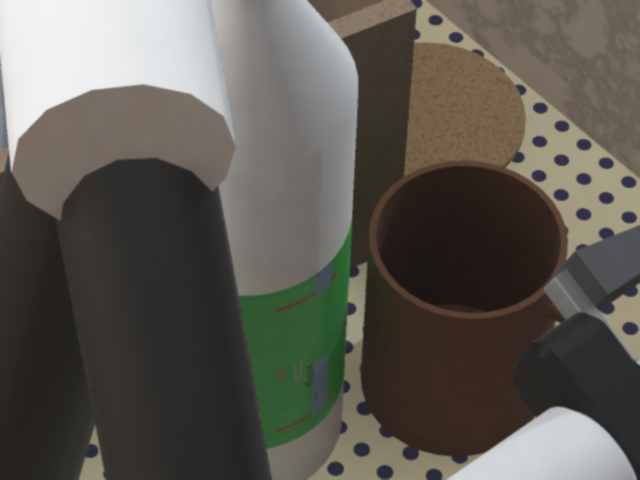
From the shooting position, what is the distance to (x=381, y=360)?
1.02 metres

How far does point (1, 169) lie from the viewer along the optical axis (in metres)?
0.93

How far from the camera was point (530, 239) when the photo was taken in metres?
1.03

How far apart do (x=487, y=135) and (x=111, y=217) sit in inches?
22.05

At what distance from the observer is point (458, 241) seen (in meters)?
1.06

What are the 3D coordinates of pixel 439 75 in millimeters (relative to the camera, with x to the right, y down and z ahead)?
(61, -84, 1187)

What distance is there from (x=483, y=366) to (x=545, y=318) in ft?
0.11

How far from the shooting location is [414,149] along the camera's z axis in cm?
115.7

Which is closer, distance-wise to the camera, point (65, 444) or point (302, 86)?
point (65, 444)

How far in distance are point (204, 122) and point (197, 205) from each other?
0.03 m

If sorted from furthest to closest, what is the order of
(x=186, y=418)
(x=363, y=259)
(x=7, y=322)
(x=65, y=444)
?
(x=363, y=259) > (x=65, y=444) > (x=7, y=322) > (x=186, y=418)

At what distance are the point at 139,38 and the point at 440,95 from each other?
58.2 centimetres

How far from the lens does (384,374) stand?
102.9 centimetres

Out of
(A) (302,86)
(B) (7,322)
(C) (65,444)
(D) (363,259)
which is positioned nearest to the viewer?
(B) (7,322)

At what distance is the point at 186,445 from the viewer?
632 mm

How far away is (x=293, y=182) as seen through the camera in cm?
86.4

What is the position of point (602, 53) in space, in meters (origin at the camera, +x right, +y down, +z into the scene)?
(0.170, -0.112, 1.392)

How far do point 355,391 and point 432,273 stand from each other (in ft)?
0.21

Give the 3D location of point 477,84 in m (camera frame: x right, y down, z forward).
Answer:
(0.081, -0.080, 1.184)

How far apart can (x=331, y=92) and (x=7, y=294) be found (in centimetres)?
20.7

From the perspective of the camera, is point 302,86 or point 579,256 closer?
point 579,256

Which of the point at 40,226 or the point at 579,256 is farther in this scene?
the point at 579,256

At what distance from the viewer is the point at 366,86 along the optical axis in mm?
1012
